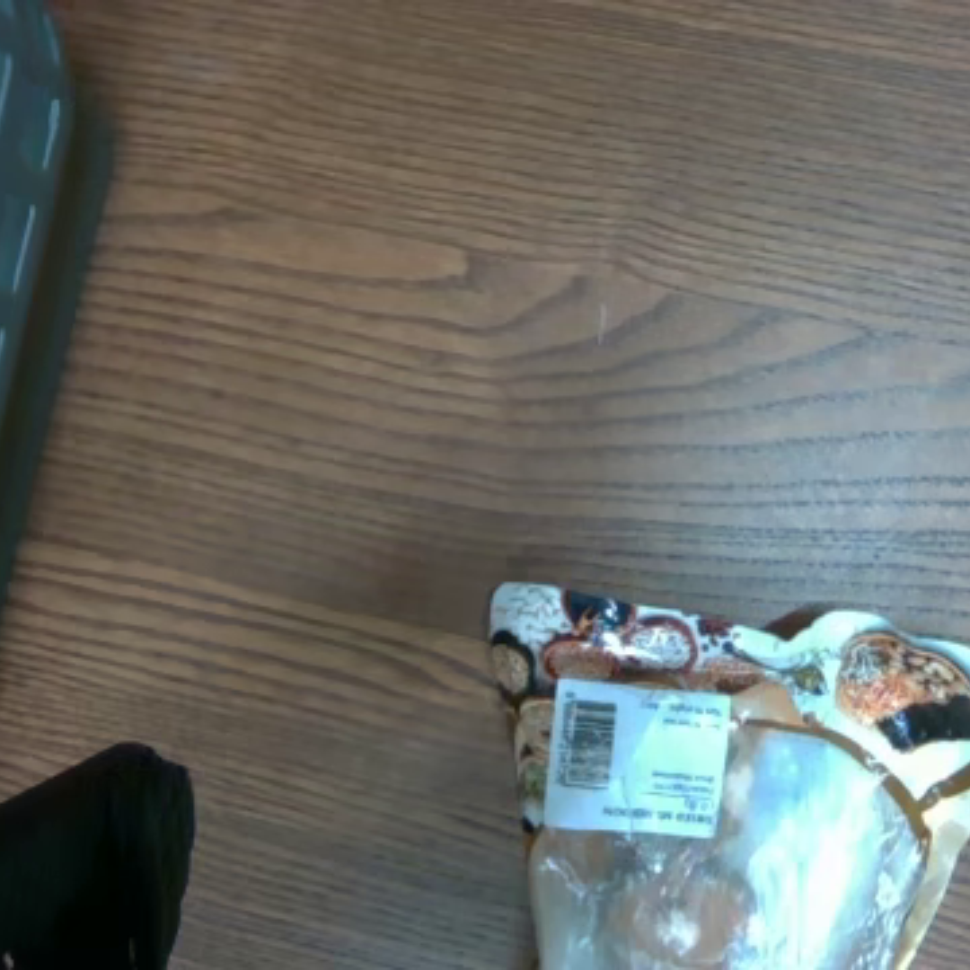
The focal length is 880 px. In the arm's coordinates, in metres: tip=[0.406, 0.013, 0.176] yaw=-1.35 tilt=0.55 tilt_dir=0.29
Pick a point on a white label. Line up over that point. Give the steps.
White label: pixel (637, 736)
Spot straight below the gripper: (615, 655)
Offset right in the image ≈ 0.007 m
Offset up in the image ≈ -0.021 m
Image right, in the arm's axes = (cos(yaw), sin(yaw)) = (cos(-1.35), sin(-1.35)) = (0.219, -0.976)
Image up, in the arm's axes = (-sin(yaw), cos(yaw)) = (0.976, 0.219)
Move = offset right * image right + offset up * image up = 0.007 * (0.219, -0.976) + (-0.021) * (0.976, 0.219) = (-0.019, -0.011) m
Goal = tip + move = (0.406, 0.013) + (-0.019, -0.011) = (0.387, 0.002) m
Distance to move = sqrt((-0.019)^2 + (-0.011)^2) = 0.022 m
Lined up to begin with (within 0.02 m)? 0.022 >= 0.02, so no
